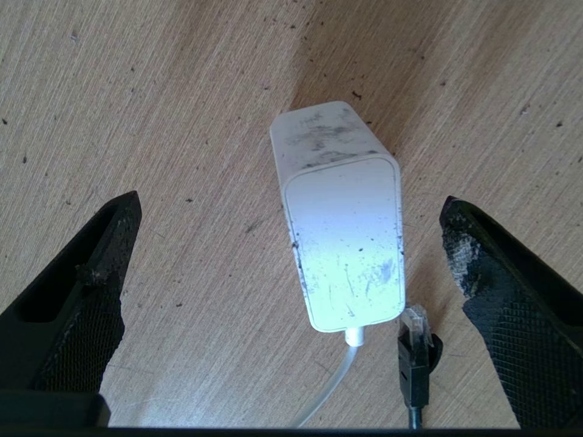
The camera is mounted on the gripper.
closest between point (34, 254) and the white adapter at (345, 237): the white adapter at (345, 237)
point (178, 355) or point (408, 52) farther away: point (178, 355)
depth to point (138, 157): 14.6 centimeters
